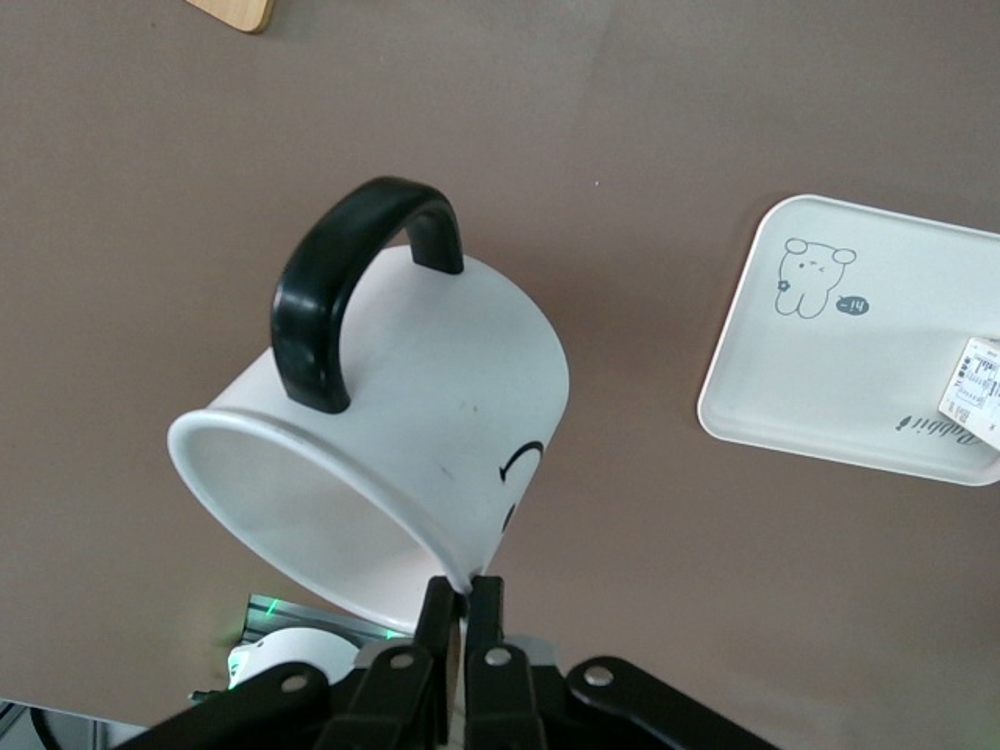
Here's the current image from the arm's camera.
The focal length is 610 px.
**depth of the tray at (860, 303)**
0.51 m

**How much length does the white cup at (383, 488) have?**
0.11 m

